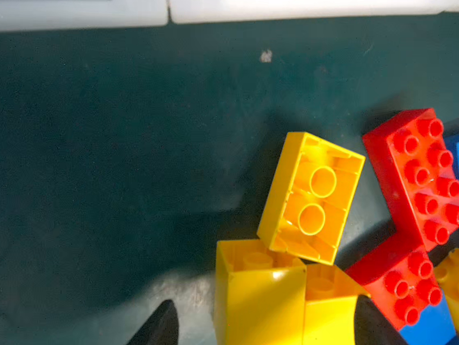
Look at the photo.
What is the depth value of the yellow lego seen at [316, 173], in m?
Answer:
0.123
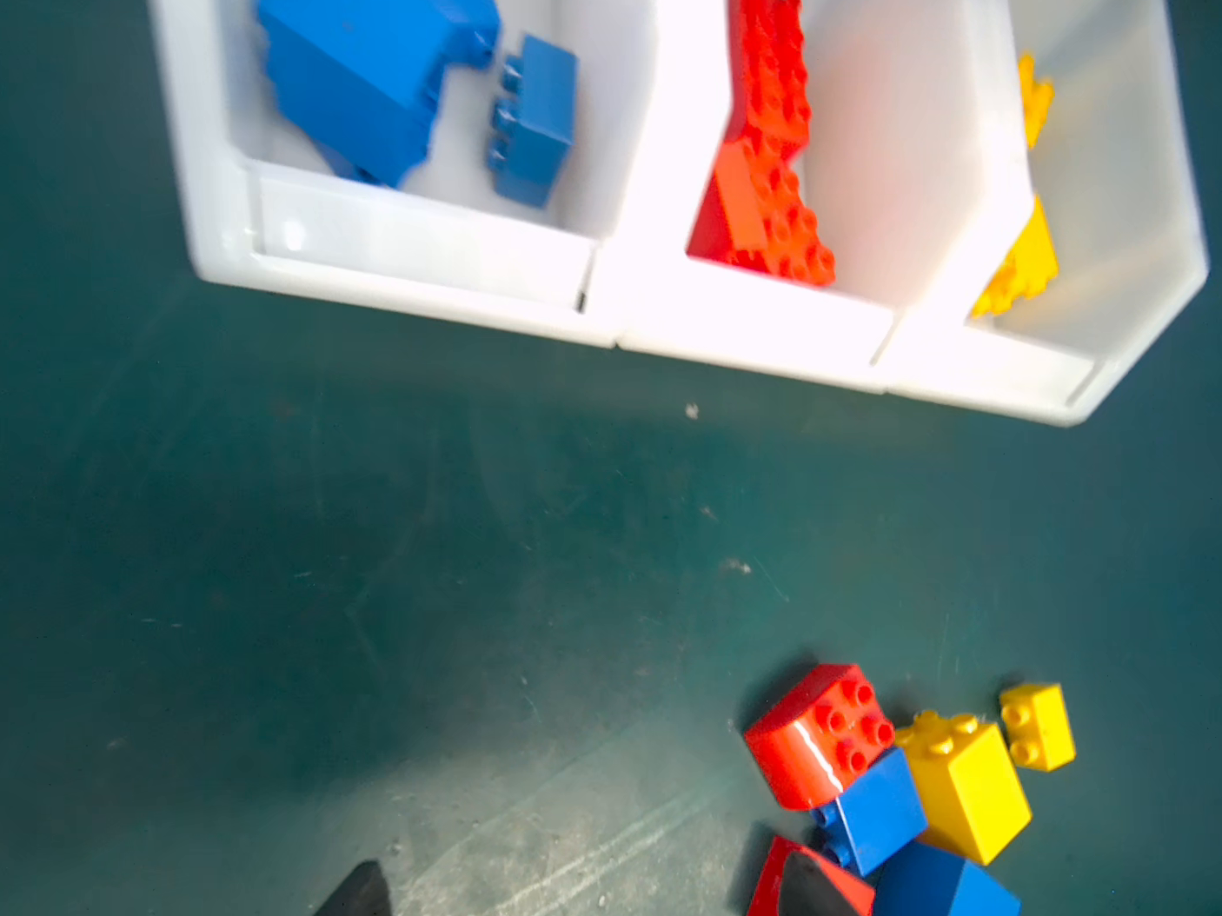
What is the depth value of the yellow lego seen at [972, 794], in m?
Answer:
0.218
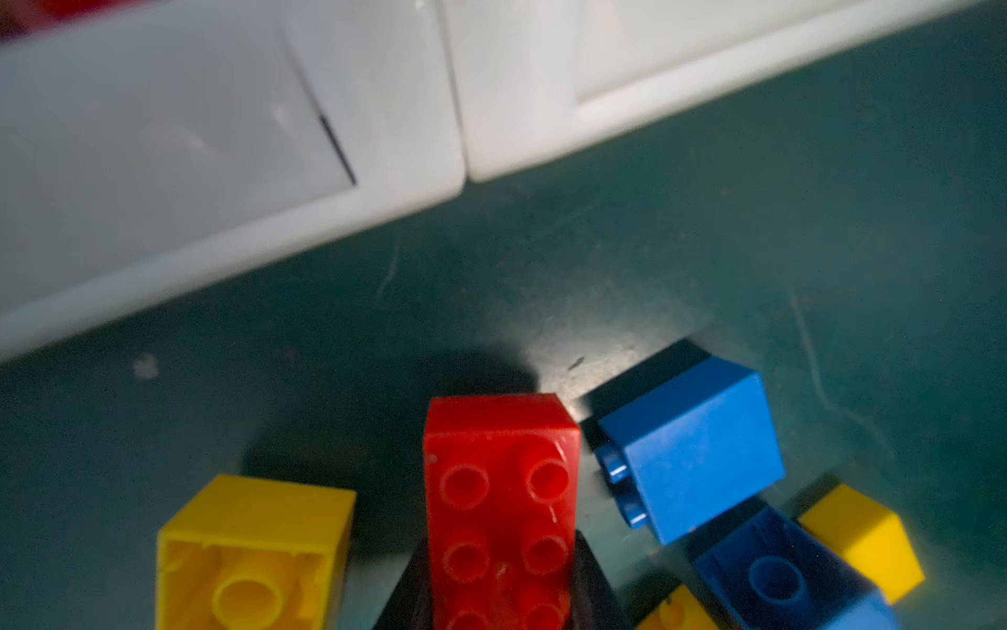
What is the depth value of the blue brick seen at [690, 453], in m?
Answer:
0.090
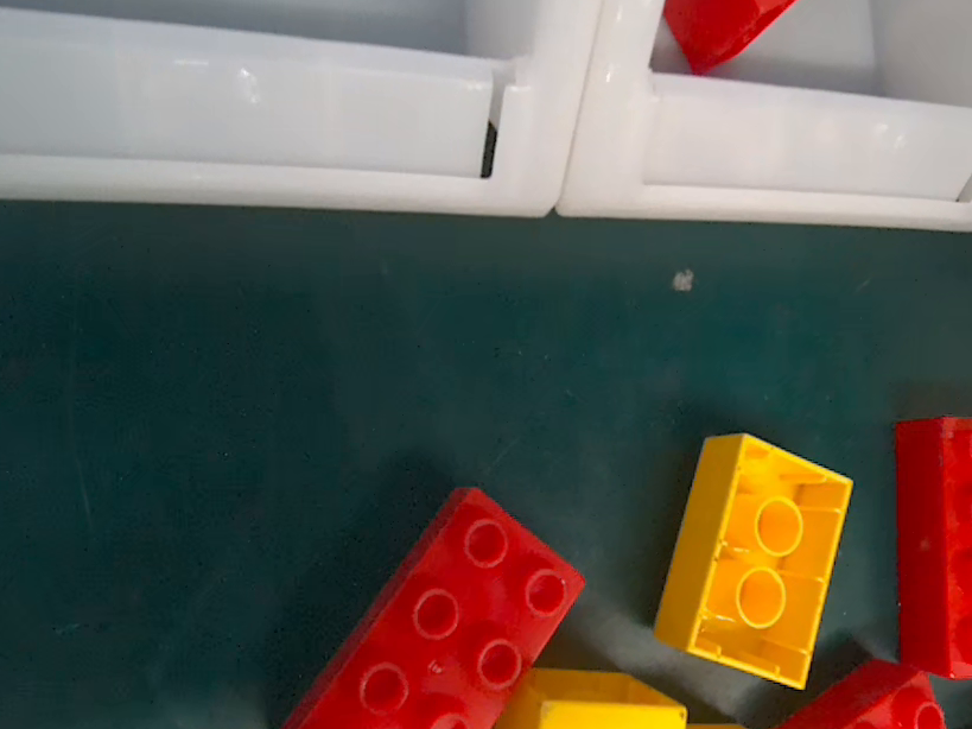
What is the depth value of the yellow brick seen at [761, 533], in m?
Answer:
0.186
